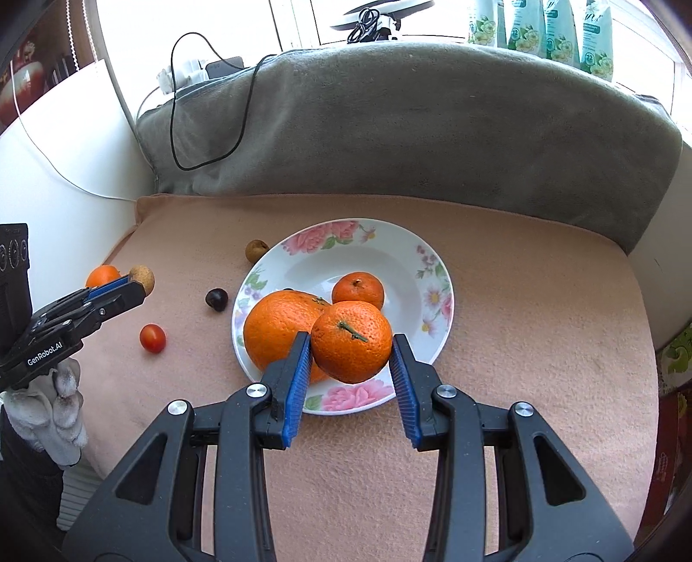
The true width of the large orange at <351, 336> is three centimetres.
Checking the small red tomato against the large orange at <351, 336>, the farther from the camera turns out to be the small red tomato.
